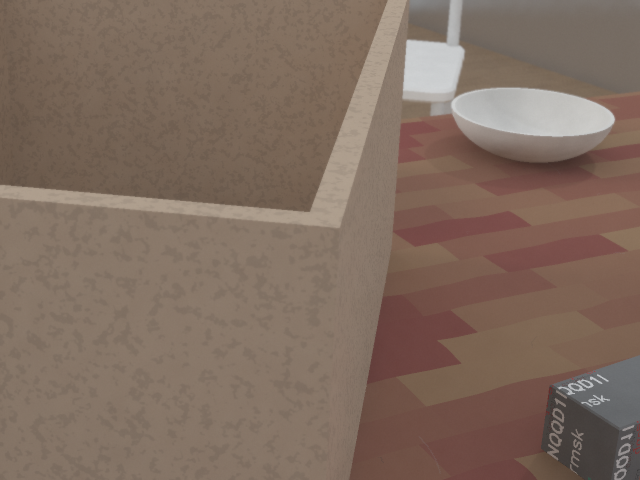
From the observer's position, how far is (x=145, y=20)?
727 mm

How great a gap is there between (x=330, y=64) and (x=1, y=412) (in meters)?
0.38

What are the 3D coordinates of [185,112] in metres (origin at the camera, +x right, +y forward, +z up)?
(-0.085, 0.747, 0.080)

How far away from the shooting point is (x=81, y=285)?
0.38m

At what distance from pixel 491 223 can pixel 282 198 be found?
159mm

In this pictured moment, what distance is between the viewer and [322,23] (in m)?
0.71

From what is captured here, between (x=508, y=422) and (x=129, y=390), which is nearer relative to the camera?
(x=129, y=390)

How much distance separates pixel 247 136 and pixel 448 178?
216mm

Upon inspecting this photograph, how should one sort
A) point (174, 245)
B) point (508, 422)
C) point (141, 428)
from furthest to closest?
point (508, 422), point (141, 428), point (174, 245)

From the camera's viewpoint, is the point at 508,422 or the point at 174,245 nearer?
the point at 174,245

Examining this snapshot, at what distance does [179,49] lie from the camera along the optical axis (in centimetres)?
73.2

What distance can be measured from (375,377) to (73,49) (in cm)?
28.9

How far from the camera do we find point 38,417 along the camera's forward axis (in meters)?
0.40

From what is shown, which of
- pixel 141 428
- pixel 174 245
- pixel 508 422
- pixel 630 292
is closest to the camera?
pixel 174 245

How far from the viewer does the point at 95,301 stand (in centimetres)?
38.3

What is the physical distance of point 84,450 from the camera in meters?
0.41

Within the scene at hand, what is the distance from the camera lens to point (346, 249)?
39.7cm

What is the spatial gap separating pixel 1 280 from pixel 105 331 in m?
0.04

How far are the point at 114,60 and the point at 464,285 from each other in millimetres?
258

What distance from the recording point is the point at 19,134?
30.21 inches

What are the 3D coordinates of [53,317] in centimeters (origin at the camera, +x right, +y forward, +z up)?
(-8.7, 38.8, -2.5)

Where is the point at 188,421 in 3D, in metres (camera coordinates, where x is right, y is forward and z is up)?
(-0.044, 0.397, -0.061)
